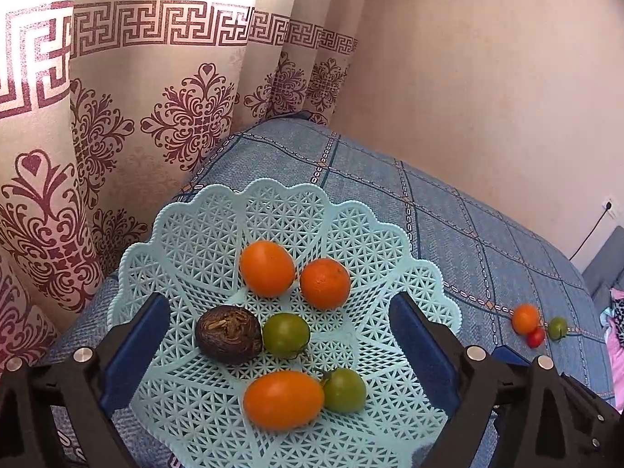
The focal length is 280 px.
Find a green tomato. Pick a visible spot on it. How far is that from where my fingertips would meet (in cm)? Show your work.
Where the fingertips would meet: at (276, 291), depth ≈ 13.1 cm
Green tomato: at (286, 334), depth ≈ 15.5 cm
Ahead = object depth − fingertip depth = 15.5 − 13.1 = 2.4 cm
Right of the fingertips ≈ 0.6 cm
Down from the fingertips ≈ 3.4 cm
Distance = √(ahead² + right² + down²) = √(2.4² + 0.6² + 3.4²) = 4.2 cm
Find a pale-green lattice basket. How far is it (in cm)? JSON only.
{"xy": [207, 239], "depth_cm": 19.7}
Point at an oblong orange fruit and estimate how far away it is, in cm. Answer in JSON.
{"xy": [283, 399], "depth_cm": 11.9}
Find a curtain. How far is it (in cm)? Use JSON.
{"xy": [107, 138], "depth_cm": 25.8}
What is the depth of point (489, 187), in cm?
93.7
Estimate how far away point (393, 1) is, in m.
0.723
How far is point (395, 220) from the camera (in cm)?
30.8
